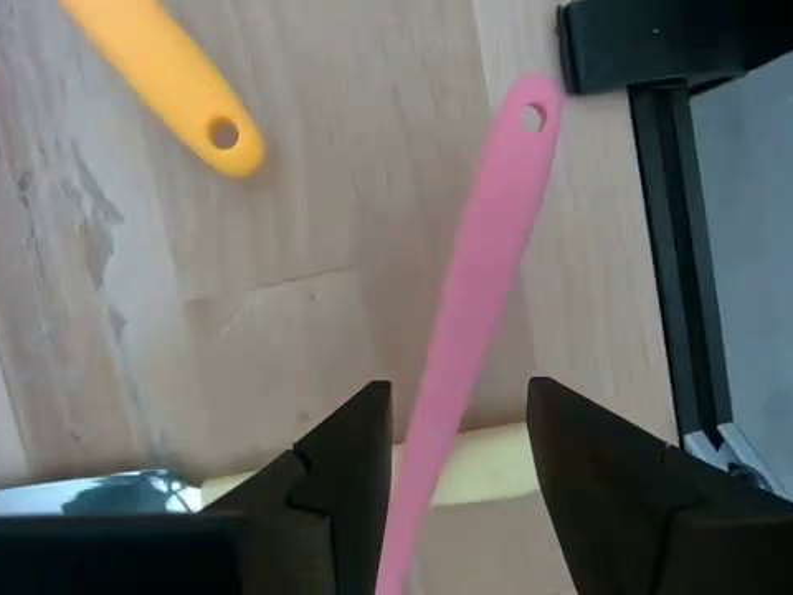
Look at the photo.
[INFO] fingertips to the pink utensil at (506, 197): 4.9cm
